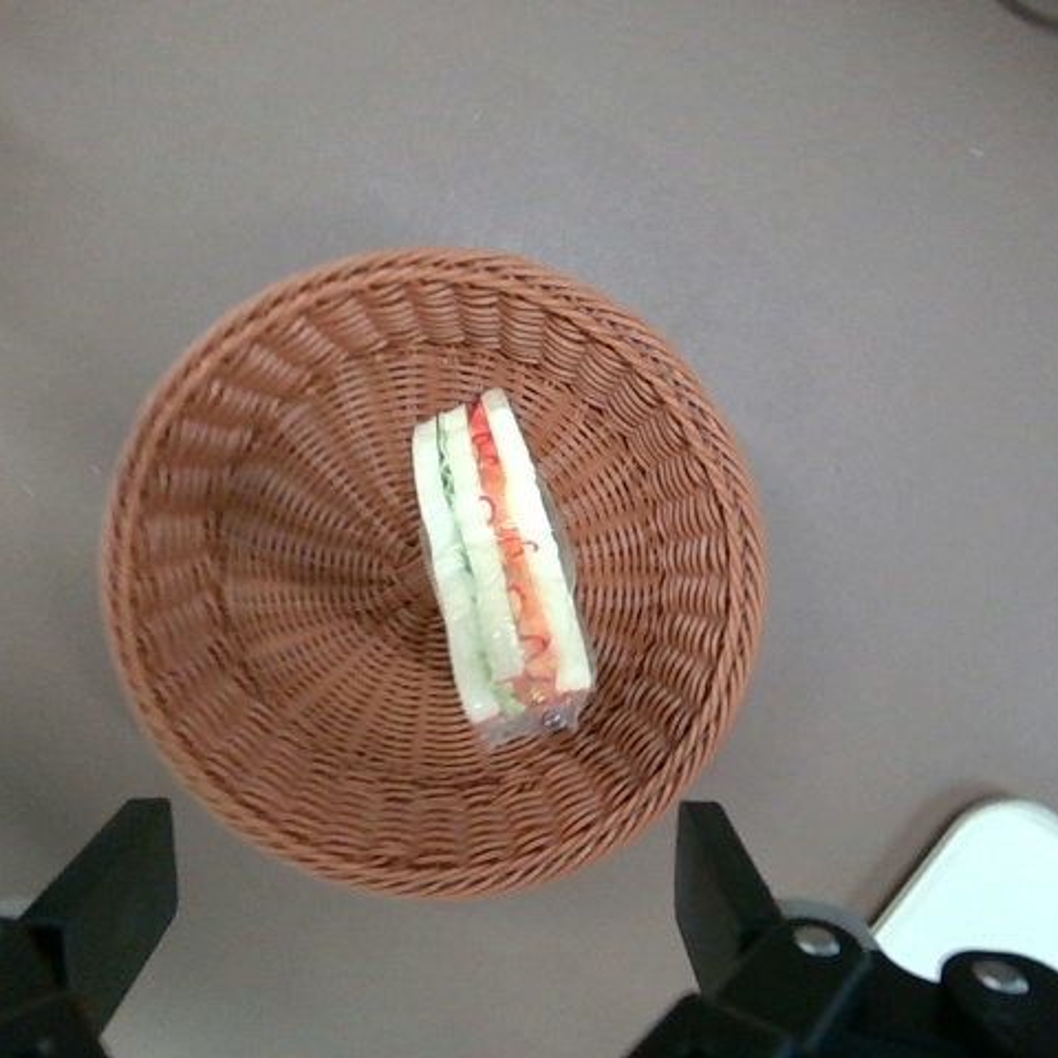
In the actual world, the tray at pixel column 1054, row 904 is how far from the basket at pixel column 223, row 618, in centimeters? 45.9
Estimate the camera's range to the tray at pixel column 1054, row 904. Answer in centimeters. 45.0
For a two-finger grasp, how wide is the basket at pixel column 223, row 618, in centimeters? 29.0
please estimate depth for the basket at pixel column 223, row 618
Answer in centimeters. 42.5
